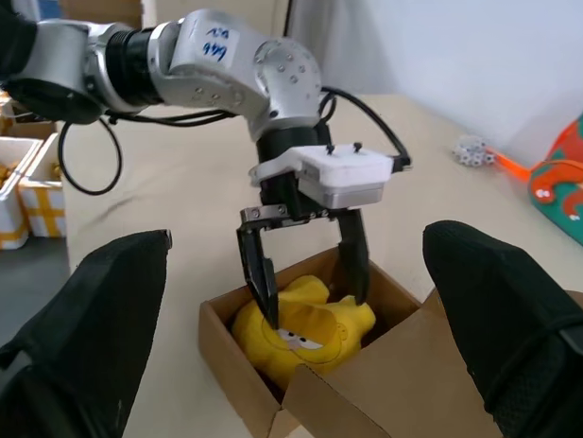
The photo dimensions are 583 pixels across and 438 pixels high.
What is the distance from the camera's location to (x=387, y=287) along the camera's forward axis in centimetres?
29.7

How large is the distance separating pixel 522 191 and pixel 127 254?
2.233 ft

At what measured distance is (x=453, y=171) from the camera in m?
0.639

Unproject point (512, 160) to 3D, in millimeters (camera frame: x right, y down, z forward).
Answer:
(441, -117, 753)

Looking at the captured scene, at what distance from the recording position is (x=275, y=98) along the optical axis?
25.7cm

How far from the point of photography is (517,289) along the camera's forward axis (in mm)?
67

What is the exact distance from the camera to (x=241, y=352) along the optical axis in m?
0.232

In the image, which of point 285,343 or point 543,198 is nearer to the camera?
point 285,343

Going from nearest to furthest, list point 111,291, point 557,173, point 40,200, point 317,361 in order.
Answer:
point 111,291
point 317,361
point 557,173
point 40,200

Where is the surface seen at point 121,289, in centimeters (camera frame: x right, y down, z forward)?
(-3.3, 1.3, 7.0)

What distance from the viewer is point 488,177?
0.642 meters

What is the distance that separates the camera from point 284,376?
0.793ft

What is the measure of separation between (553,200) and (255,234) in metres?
0.519

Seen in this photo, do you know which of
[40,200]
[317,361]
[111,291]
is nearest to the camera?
[111,291]

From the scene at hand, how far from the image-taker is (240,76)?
9.71 inches

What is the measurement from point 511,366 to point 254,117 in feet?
0.778

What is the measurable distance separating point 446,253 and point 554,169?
0.596 m

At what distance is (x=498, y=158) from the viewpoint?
2.276ft

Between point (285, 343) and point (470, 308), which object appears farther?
point (285, 343)

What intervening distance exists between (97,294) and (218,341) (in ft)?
0.631

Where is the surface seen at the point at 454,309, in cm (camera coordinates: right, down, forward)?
(3.8, 2.1, 8.8)

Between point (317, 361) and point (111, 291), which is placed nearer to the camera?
point (111, 291)

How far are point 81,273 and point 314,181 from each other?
0.159 metres
